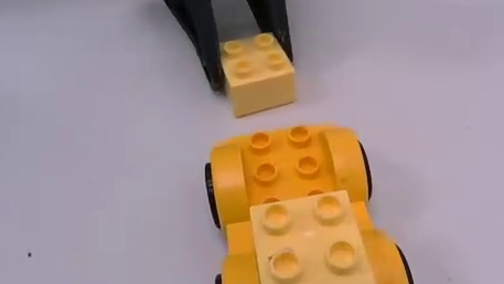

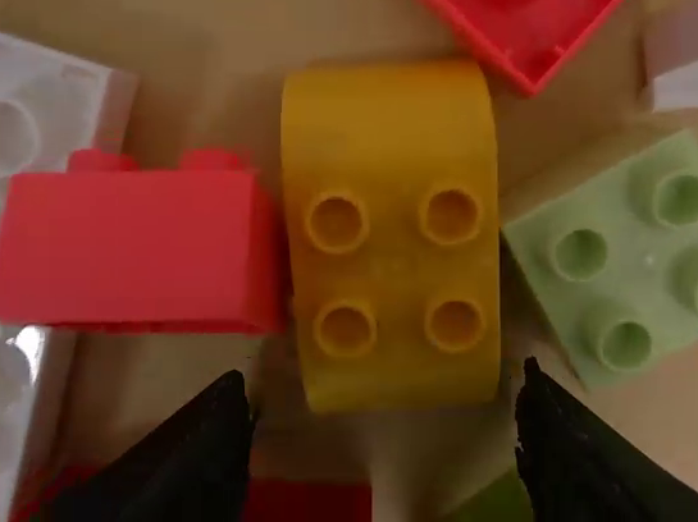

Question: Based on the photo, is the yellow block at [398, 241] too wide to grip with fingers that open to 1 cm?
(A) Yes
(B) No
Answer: (A)

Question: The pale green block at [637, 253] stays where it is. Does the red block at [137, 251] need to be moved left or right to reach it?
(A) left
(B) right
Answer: (B)

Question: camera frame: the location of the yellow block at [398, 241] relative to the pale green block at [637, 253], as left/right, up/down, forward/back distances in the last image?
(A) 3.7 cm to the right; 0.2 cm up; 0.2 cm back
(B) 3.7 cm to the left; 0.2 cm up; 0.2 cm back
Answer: (B)

